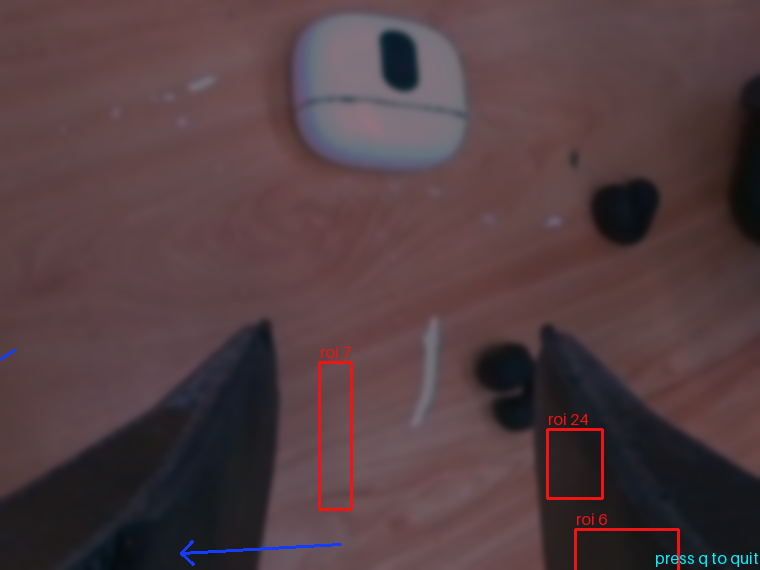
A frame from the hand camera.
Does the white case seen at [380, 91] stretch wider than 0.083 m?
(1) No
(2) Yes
1
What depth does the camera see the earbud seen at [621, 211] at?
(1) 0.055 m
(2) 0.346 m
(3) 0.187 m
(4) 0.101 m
2
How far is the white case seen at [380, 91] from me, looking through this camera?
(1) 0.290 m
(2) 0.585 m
1
